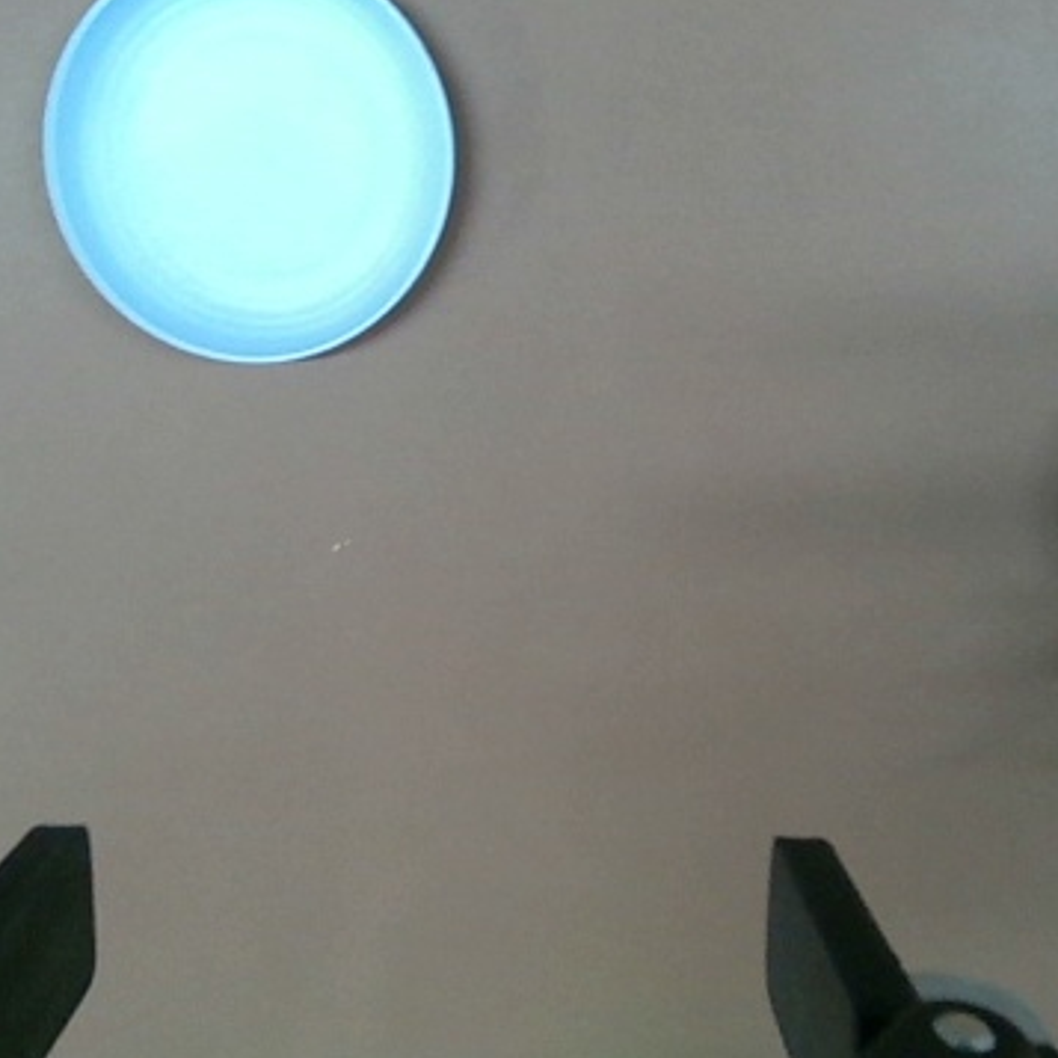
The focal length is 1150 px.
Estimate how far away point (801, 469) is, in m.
0.60
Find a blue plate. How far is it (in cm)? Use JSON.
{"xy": [247, 146], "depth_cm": 57.0}
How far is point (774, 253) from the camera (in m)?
0.58
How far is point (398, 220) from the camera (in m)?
0.57
